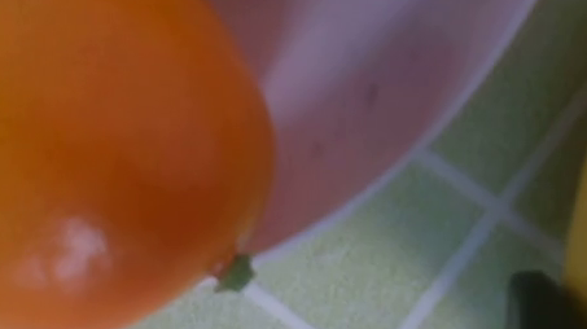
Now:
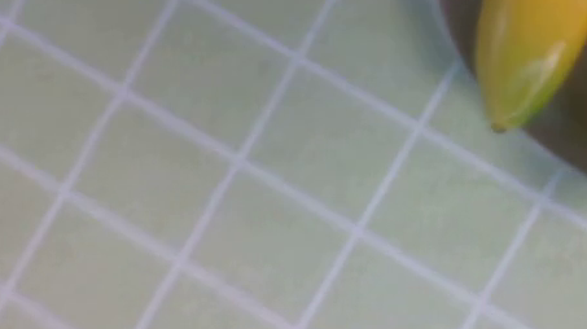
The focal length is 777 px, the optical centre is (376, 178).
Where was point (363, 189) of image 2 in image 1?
out of view
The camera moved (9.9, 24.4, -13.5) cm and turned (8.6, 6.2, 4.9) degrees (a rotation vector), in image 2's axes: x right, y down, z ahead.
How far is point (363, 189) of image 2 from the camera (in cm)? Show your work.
In image 1: out of view, so can't triangulate
Estimated depth ≈ 27.1 cm
